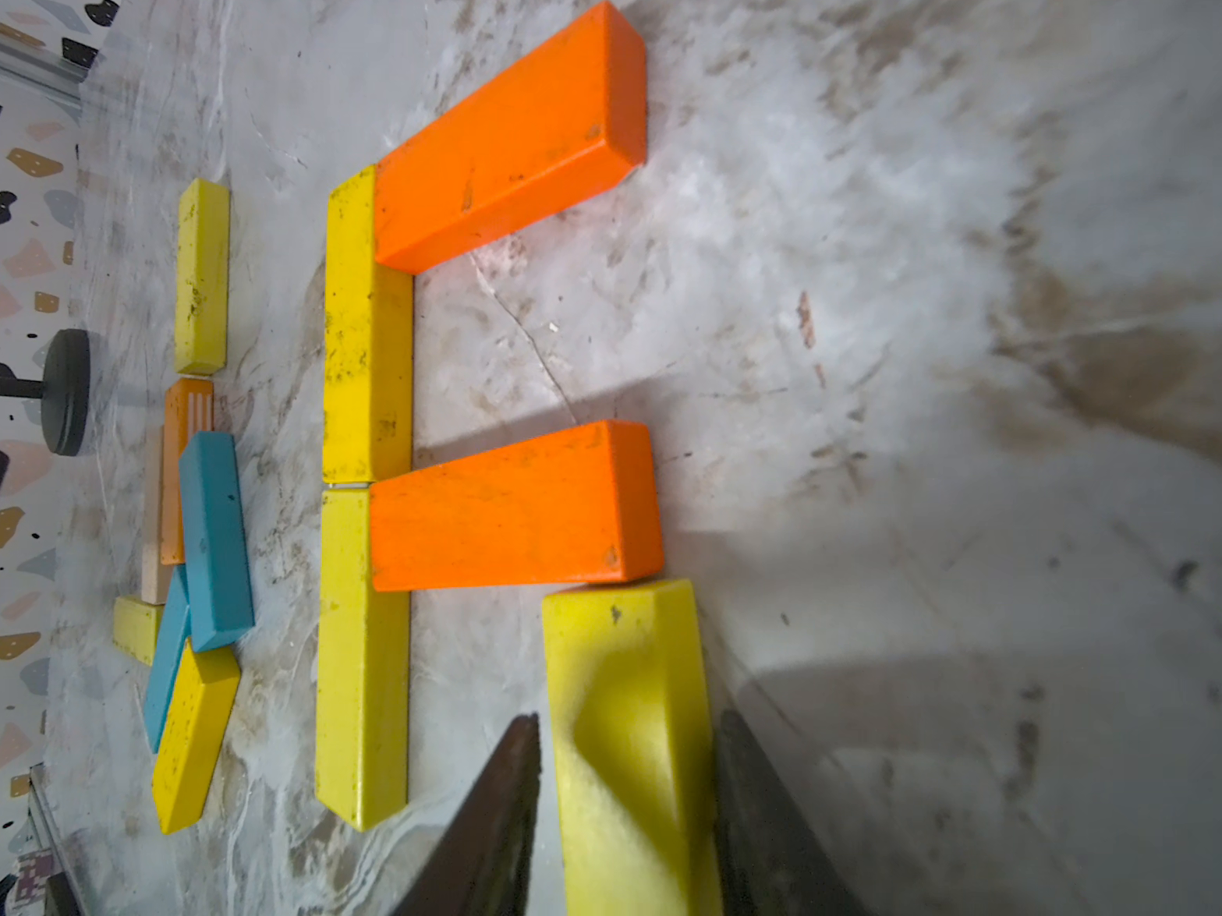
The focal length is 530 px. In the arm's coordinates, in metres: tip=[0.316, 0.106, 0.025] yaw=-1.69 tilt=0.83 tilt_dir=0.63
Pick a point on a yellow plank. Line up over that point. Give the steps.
Yellow plank: at (628, 669)
Spot straight below the gripper: (631, 744)
Offset right in the image ≈ 0.001 m
Offset up in the image ≈ 0.013 m
Image right, in the arm's axes = (cos(yaw), sin(yaw)) = (cos(-1.69), sin(-1.69)) = (-0.119, -0.993)
Image up, in the arm's axes = (-sin(yaw), cos(yaw)) = (0.993, -0.119)
Move = offset right × image right + offset up × image up = 0.001 × (-0.119, -0.993) + 0.013 × (0.993, -0.119) = (0.013, -0.003) m
Target = tip + move = (0.316, 0.106) + (0.013, -0.003) = (0.329, 0.103) m
Length of the move = √(0.013² + (-0.003)²) = 0.013 m
Lined up to begin with (within 0.02 m)? 0.013 < 0.02, so yes
